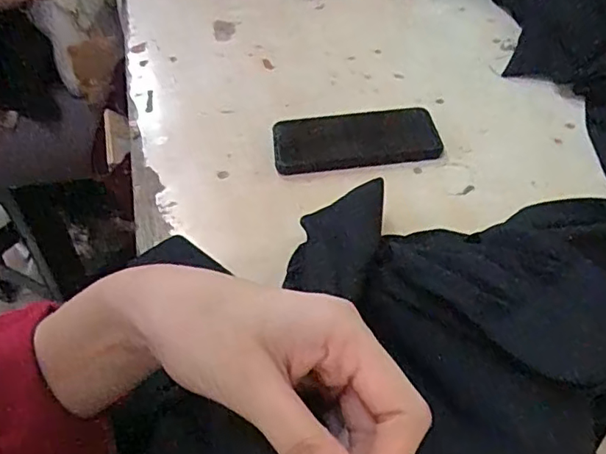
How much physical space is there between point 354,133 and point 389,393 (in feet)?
1.365

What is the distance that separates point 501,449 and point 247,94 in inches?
19.48

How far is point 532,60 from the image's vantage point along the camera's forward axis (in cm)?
64.2

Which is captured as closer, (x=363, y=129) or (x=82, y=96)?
(x=363, y=129)

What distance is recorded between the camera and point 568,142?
0.559 metres

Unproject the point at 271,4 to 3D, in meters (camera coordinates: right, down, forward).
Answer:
(-0.049, -0.338, 0.850)

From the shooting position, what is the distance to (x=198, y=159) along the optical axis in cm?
58.2

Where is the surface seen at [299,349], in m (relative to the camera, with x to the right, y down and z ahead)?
(-0.001, 0.045, 0.204)

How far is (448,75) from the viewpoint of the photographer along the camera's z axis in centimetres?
65.7

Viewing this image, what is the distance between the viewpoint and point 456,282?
0.310m

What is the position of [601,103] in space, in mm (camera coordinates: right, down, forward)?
(306, -127, 573)

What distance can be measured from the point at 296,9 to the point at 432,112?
12.72 inches

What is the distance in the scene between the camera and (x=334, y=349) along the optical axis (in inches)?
7.84

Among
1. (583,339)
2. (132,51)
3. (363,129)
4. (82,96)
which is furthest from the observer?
(82,96)

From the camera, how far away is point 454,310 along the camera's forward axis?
29.6cm

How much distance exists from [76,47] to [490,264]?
0.854 m

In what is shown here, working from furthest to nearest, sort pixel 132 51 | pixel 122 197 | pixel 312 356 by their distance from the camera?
pixel 122 197 > pixel 132 51 > pixel 312 356

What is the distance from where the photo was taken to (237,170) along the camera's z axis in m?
0.567

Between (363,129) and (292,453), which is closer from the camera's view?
(292,453)

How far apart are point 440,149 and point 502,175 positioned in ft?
0.214

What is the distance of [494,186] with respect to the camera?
20.61 inches

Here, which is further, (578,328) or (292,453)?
(578,328)

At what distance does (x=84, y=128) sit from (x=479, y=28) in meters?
0.609
